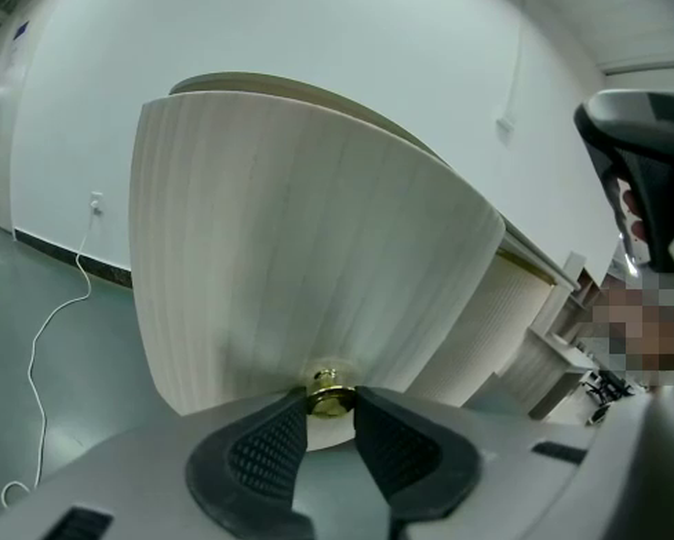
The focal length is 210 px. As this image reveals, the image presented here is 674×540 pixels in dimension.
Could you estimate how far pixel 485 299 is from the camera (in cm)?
57.7

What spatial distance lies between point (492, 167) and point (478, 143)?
0.419ft

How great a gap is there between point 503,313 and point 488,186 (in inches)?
24.36

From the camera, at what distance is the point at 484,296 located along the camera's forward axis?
581 millimetres

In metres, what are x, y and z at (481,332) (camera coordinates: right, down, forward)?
(0.466, 0.194, 0.572)

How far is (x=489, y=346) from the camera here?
562 mm

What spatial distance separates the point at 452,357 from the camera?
592 mm

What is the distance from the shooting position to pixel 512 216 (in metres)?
0.88

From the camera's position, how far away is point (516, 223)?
2.916 feet

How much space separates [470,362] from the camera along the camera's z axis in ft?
1.88

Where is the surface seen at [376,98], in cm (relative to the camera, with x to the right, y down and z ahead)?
(15.6, -66.4, 67.8)

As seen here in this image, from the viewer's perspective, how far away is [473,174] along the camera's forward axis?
2.617 ft

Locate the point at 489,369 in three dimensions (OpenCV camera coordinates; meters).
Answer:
(0.546, 0.344, 0.592)

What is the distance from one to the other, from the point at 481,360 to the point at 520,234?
0.46m

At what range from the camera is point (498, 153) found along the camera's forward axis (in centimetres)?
76.6
